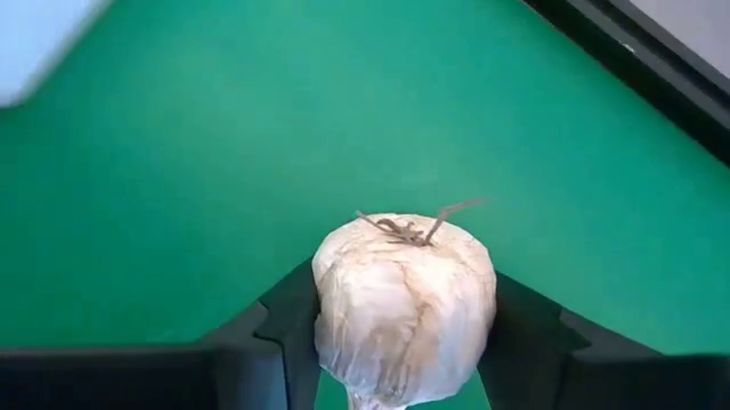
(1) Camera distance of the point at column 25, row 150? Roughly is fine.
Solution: 22 cm.
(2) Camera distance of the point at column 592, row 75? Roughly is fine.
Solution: 20 cm.
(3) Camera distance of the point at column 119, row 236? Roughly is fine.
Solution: 21 cm.
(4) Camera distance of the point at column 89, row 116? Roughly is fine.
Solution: 22 cm.
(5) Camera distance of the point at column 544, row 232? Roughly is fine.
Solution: 19 cm.
